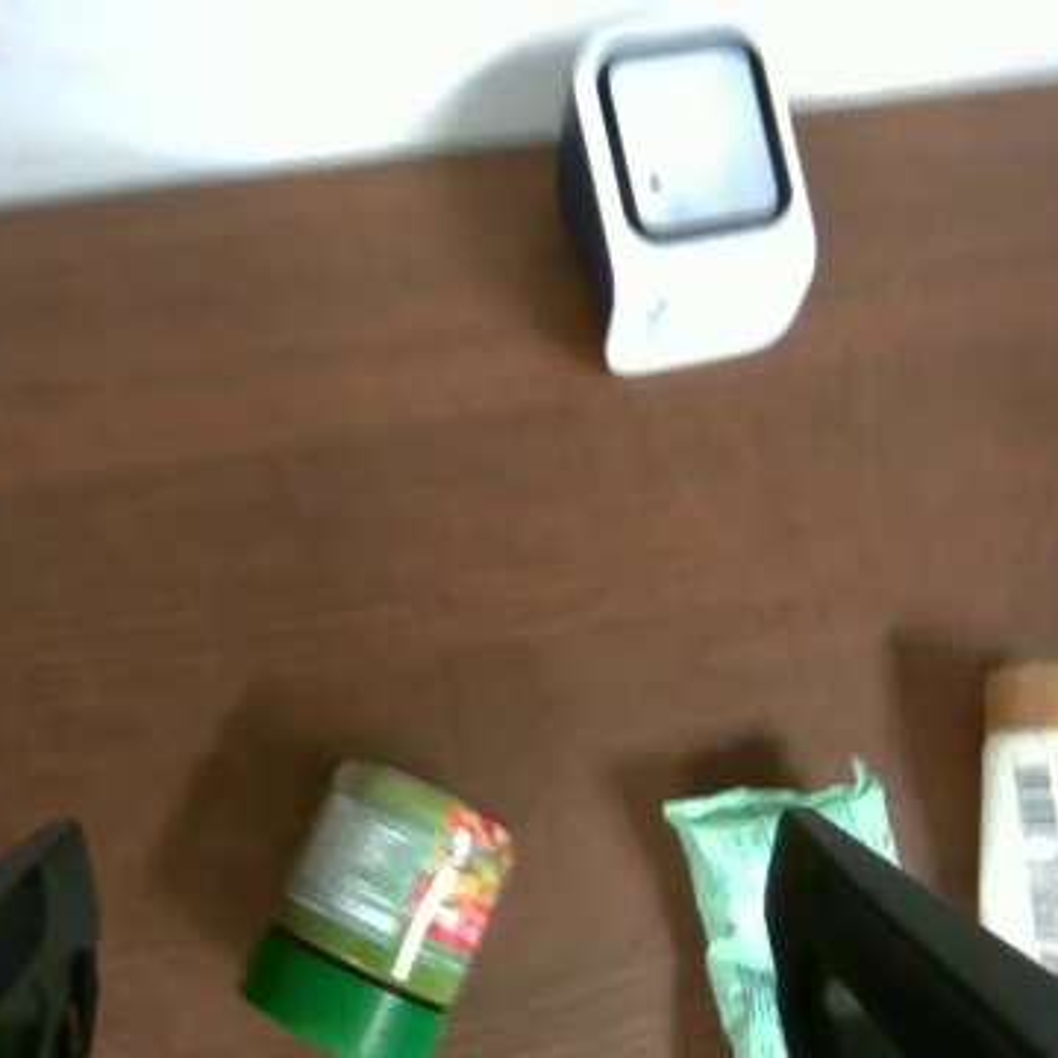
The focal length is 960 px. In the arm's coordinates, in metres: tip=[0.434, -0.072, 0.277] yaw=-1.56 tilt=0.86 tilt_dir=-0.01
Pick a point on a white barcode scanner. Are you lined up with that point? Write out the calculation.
White barcode scanner: at (686, 207)
Spot straight below the gripper: (409, 911)
Offset right in the image ~ 0.107 m
Offset up in the image ~ 0.268 m
Image right, in the arm's axes = (cos(yaw), sin(yaw)) = (cos(-1.56), sin(-1.56)) = (0.011, -1.000)
Image up, in the arm's axes = (-sin(yaw), cos(yaw)) = (1.000, 0.011)
Move = offset right * image right + offset up * image up = 0.107 * (0.011, -1.000) + 0.268 * (1.000, 0.011) = (0.269, -0.104) m
Goal = tip + move = (0.434, -0.072) + (0.269, -0.104) = (0.703, -0.176) m
Length of the move = sqrt(0.269**2 + (-0.104)**2) = 0.288 m
Lined up (within 0.02 m)? 0.288 >= 0.02, so no
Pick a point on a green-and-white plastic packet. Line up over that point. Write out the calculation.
Green-and-white plastic packet: at (724, 821)
Spot straight below the gripper: (409, 911)
Offset right in the image ~ 0.111 m
Offset up in the image ~ 0.032 m
Image right, in the arm's axes = (cos(yaw), sin(yaw)) = (cos(-1.56), sin(-1.56)) = (0.011, -1.000)
Image up, in the arm's axes = (-sin(yaw), cos(yaw)) = (1.000, 0.011)
Move = offset right * image right + offset up * image up = 0.111 * (0.011, -1.000) + 0.032 * (1.000, 0.011) = (0.033, -0.111) m
Goal = tip + move = (0.434, -0.072) + (0.033, -0.111) = (0.467, -0.183) m
Length of the move = sqrt(0.033**2 + (-0.111)**2) = 0.116 m
Already lined up (within 0.02 m)? 0.116 >= 0.02, so no
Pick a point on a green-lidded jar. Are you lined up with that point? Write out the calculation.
Green-lidded jar: at (365, 950)
Spot straight below the gripper: (409, 911)
Offset right in the image ~ -0.013 m
Offset up in the image ~ -0.012 m
Image right, in the arm's axes = (cos(yaw), sin(yaw)) = (cos(-1.56), sin(-1.56)) = (0.011, -1.000)
Image up, in the arm's axes = (-sin(yaw), cos(yaw)) = (1.000, 0.011)
Move = offset right * image right + offset up * image up = -0.013 * (0.011, -1.000) + (-0.012) * (1.000, 0.011) = (-0.012, 0.013) m
Goal = tip + move = (0.434, -0.072) + (-0.012, 0.013) = (0.422, -0.059) m
Length of the move = sqrt((-0.012)**2 + 0.013**2) = 0.018 m
Lined up (within 0.02 m)? 0.018 < 0.02, so yes
